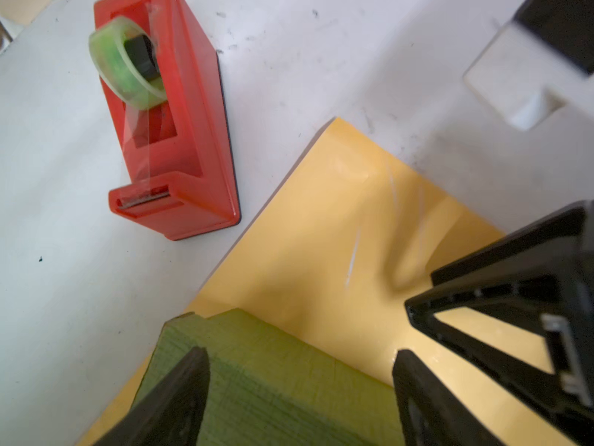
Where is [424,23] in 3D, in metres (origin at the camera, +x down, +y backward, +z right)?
(-0.146, -0.191, 0.100)

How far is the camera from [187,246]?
0.649ft

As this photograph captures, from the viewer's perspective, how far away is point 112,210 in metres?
0.141

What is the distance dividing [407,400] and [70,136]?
0.327 m

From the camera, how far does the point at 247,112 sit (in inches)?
8.13

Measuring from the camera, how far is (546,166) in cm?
15.9

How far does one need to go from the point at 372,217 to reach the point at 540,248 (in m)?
0.092

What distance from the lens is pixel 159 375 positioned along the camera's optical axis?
0.114 metres

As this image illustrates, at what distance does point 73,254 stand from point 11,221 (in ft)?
0.268

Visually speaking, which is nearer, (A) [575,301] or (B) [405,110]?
(A) [575,301]

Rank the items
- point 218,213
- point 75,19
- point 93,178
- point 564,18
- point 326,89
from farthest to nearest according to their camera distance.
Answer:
point 75,19
point 93,178
point 326,89
point 218,213
point 564,18

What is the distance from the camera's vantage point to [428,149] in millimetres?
175

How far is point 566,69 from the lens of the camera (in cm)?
7.2

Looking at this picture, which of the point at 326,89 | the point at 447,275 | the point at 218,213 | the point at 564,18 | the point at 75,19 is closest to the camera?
the point at 564,18

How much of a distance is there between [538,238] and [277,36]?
22.5 cm

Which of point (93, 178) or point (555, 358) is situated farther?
point (93, 178)

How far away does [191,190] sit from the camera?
0.148 metres

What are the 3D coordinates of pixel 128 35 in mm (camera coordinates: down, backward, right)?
(-108, -155, -104)

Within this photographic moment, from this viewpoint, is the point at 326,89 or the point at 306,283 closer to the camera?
the point at 306,283

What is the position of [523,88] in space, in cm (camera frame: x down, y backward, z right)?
(-4.2, -8.1, 7.5)

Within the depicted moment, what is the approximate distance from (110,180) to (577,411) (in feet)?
1.008

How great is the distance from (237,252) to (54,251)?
0.562 feet

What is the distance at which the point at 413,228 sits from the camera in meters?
0.168
